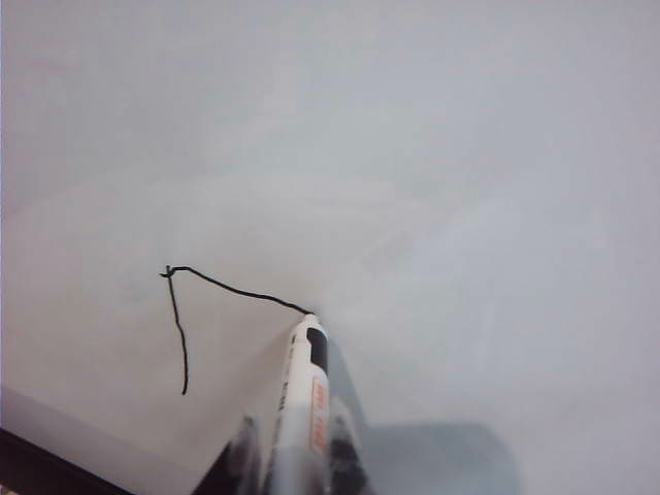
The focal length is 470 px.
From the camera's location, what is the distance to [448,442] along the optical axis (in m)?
0.203

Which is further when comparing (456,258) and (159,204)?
(159,204)

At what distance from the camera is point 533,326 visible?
16.2 centimetres

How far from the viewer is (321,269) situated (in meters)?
0.190

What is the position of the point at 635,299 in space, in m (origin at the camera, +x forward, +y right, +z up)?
(0.148, 0.094, -0.017)

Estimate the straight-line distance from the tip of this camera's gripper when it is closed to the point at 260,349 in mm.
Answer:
136

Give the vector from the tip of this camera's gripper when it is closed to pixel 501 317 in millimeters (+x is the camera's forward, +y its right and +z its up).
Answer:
(70, 67, 12)

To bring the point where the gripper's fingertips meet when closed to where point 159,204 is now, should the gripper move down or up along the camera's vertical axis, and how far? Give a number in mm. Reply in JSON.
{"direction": "up", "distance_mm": 56}

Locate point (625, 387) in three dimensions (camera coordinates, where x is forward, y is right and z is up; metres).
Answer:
(0.158, 0.097, -0.047)

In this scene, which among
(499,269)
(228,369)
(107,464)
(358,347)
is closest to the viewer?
(499,269)

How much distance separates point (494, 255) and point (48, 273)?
0.254 m

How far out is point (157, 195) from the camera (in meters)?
0.213

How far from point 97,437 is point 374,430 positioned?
0.791 feet

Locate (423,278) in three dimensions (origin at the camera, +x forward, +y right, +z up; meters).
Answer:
(0.172, 0.032, -0.012)

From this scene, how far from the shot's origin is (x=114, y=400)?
314mm

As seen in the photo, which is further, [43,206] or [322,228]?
[43,206]

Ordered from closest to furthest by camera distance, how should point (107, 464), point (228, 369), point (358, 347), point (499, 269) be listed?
point (499, 269) < point (358, 347) < point (228, 369) < point (107, 464)

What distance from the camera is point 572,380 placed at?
165mm

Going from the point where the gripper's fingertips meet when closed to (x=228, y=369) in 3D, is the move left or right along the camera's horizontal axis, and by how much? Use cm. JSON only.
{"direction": "left", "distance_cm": 4.7}

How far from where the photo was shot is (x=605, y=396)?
162 millimetres

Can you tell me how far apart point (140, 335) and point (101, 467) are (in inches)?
6.82

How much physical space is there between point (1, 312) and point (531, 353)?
1.122ft

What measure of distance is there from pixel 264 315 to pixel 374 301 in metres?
0.058

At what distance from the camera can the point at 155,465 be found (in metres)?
0.331

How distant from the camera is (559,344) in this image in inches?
6.35

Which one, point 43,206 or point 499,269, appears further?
point 43,206

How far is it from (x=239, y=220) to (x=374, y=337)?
0.246 feet
